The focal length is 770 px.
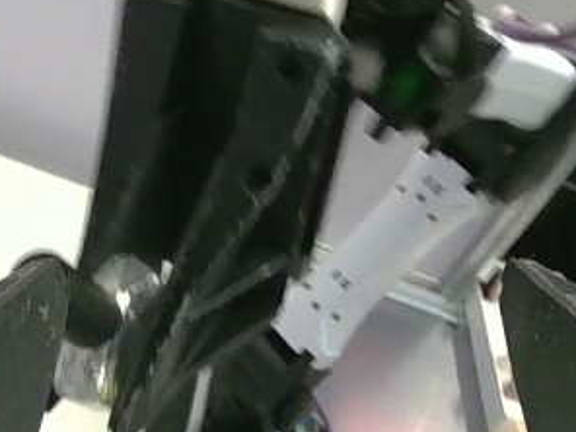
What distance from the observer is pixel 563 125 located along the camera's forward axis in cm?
54.5

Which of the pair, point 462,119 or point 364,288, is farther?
point 364,288

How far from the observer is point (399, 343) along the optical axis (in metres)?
0.90

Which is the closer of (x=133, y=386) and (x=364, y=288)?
(x=133, y=386)

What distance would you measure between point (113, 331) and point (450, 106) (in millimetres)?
213

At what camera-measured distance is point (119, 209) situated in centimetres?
22.9

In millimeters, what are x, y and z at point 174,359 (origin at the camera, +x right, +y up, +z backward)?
(-33, -41, -223)

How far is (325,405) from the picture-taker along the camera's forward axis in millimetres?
789

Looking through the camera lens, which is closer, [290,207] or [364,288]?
[290,207]

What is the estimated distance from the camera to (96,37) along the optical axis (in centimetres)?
81.5

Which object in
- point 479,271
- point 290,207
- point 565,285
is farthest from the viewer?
point 479,271

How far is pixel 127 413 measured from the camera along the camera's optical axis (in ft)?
0.69

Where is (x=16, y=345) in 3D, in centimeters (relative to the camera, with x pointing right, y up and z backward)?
(-4.3, -2.1, -12.2)

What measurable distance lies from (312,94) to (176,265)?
2.48 inches

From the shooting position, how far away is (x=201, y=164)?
0.829 ft

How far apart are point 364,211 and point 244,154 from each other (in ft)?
2.39

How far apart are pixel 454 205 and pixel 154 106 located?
15.10 inches

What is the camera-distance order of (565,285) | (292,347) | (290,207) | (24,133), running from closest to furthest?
(565,285), (290,207), (292,347), (24,133)

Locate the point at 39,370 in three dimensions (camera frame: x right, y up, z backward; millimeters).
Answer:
(-43, -27, -135)

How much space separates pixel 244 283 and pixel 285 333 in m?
0.37

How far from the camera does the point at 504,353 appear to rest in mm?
899

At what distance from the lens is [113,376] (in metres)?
0.20
